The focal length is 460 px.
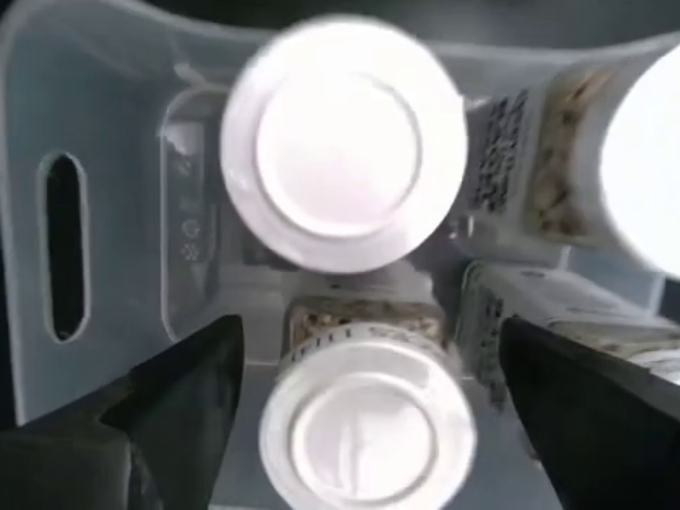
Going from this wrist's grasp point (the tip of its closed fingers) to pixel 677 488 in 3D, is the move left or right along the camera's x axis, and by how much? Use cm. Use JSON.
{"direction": "right", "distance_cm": 3.5}

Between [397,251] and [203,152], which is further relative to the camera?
[203,152]

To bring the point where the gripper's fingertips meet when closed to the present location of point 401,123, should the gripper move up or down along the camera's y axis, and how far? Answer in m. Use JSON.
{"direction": "up", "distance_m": 0.042}

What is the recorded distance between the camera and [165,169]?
0.188m

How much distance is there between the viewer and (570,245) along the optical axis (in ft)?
0.364

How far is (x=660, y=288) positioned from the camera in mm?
199

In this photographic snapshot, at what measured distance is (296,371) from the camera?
9.0cm

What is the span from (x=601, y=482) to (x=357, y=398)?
0.043 metres

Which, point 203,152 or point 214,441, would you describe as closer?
point 214,441

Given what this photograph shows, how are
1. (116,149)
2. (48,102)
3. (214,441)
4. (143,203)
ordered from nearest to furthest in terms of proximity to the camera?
(214,441) < (48,102) < (116,149) < (143,203)

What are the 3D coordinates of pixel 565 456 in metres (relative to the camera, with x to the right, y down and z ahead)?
(0.040, 0.036, 0.082)

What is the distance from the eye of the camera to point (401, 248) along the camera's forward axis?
85 mm

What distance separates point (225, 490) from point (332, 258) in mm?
183

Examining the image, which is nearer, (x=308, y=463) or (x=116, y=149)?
(x=308, y=463)

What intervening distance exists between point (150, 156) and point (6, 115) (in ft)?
0.237

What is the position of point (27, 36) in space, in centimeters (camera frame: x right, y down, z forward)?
(-7.6, -5.3, 10.8)

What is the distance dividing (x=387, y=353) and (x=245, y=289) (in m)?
0.122

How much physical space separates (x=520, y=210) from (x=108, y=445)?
0.106m

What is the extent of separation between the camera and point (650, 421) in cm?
6.3

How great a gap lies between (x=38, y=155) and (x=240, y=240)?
0.087 metres

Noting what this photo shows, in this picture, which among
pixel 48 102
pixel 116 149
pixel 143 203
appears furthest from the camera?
pixel 143 203

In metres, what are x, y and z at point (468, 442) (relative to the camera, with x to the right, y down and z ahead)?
(0.026, 0.038, 0.093)

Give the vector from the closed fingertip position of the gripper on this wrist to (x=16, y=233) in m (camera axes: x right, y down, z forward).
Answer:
(-0.093, -0.025, 0.008)

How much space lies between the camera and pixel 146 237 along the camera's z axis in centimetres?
18.5

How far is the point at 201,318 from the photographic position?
0.202 metres

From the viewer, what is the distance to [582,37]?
184 millimetres

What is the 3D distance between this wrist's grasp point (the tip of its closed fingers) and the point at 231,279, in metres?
0.106
